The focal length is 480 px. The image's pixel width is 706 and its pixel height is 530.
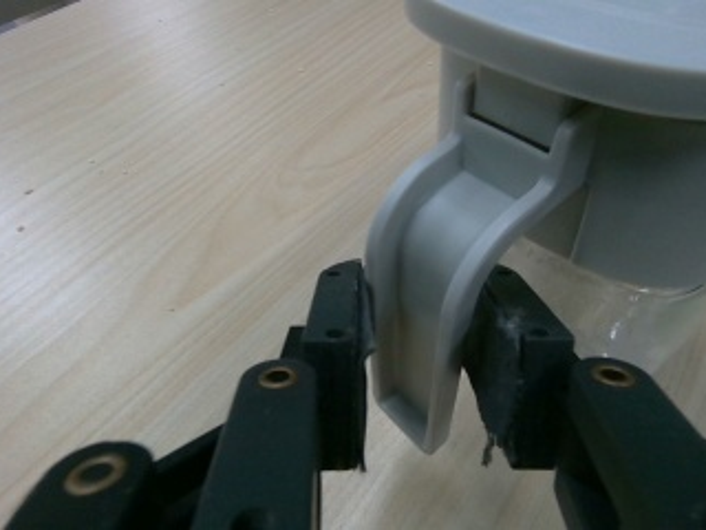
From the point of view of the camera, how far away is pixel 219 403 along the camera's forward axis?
15.9 cm

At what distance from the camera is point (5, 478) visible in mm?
151

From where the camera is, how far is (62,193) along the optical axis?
24.3 cm

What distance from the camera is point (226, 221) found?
21.6 centimetres

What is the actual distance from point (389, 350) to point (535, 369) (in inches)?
1.53

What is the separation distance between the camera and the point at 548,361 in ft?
0.239

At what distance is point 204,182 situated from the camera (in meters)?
0.236

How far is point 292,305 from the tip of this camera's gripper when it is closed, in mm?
79

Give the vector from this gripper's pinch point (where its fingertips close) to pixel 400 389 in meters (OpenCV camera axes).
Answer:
(-0.004, 0.023, 0.003)

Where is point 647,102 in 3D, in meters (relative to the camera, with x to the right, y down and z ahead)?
(0.037, -0.021, 0.059)

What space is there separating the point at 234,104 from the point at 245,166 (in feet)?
0.201

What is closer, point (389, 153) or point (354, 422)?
point (354, 422)

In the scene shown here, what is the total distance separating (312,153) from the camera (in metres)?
0.242

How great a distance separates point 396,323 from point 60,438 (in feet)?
0.413

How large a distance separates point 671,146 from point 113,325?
0.185 metres

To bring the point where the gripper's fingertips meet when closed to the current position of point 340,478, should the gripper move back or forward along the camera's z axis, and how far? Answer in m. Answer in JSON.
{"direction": "forward", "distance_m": 0.026}

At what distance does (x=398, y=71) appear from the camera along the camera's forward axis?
28.6 cm

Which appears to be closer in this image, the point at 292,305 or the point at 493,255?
the point at 493,255

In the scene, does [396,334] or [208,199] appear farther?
[208,199]

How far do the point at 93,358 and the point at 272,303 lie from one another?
0.066m

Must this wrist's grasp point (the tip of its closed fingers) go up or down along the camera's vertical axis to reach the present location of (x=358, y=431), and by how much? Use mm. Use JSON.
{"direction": "down", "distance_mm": 19}

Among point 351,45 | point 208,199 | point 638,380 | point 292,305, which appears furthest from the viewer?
point 351,45

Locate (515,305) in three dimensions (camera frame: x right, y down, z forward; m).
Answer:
(0.029, 0.007, 0.083)

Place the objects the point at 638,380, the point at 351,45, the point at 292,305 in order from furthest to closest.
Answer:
the point at 351,45 → the point at 292,305 → the point at 638,380

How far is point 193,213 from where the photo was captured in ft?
0.731

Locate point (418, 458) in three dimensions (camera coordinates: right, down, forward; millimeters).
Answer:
(19, 57, 140)

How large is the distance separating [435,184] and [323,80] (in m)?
0.224
